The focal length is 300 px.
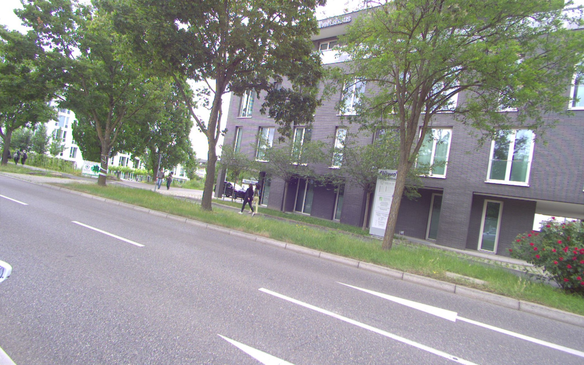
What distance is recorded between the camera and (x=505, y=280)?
6.61m

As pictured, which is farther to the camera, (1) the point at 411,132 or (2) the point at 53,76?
(2) the point at 53,76

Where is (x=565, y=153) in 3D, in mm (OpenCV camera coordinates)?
(12026, -1601, 13251)

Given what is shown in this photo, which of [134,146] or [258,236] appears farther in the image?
[134,146]

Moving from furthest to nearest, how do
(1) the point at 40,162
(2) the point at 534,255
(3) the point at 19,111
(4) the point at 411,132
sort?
(1) the point at 40,162 > (3) the point at 19,111 > (4) the point at 411,132 > (2) the point at 534,255

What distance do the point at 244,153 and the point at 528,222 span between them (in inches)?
757

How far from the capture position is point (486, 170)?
586 inches

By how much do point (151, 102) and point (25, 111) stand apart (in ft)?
64.3

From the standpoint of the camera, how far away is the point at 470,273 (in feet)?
23.6

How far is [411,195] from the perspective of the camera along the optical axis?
1485cm

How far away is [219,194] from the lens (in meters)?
26.4

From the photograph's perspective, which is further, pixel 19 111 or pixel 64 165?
pixel 64 165

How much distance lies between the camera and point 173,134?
37.5m

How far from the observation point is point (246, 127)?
25.0 m

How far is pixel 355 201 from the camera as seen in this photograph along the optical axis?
18784 millimetres

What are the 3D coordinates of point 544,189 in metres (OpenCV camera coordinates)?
(11.35, -0.03, 13.57)

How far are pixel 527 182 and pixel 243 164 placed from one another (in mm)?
16581

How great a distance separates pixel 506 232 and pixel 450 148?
497 cm

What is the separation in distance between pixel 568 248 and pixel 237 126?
23.1 m

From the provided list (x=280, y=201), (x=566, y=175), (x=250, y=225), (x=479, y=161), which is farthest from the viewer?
(x=280, y=201)

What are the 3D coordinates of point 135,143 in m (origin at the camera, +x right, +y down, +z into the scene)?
(-16.57, -4.73, 31.43)

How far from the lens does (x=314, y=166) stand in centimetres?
2075

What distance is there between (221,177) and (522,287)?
23215 mm
